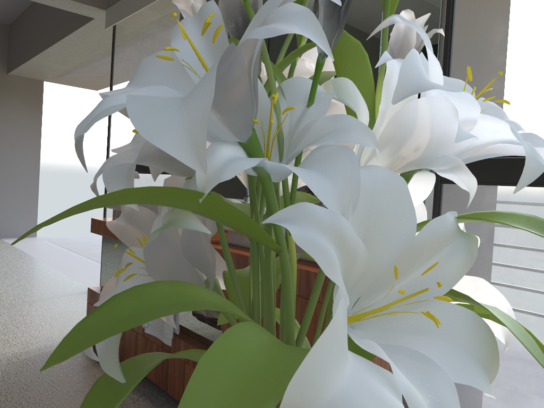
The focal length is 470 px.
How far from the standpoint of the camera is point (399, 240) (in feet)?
1.19

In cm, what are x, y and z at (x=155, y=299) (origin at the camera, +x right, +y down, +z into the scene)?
(-8, 7, 33)

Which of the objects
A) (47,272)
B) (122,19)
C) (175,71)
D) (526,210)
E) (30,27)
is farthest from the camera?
(30,27)

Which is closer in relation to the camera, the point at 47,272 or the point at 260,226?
the point at 260,226

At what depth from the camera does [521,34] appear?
344cm

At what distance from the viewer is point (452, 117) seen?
361 mm

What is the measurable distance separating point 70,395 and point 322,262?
211cm

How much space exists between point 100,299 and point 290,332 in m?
0.21

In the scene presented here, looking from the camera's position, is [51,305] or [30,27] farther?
[30,27]

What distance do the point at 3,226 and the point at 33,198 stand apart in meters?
0.54

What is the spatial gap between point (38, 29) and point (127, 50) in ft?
11.9

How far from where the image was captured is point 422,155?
0.41 m

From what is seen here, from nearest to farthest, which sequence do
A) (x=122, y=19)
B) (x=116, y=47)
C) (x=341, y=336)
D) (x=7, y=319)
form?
(x=341, y=336) < (x=7, y=319) < (x=122, y=19) < (x=116, y=47)

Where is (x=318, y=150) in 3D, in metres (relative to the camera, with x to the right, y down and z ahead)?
(0.04, -0.04, 0.37)

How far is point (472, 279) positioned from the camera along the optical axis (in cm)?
51

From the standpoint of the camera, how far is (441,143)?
1.28 feet

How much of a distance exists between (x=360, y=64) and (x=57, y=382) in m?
2.21

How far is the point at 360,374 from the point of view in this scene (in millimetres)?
276

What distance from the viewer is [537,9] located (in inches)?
134

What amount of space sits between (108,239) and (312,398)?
8.39 ft

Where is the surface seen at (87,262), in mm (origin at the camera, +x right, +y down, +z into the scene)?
(-2024, 697, 5180)

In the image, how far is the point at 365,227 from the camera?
1.17 feet

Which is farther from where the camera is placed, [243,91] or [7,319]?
[7,319]
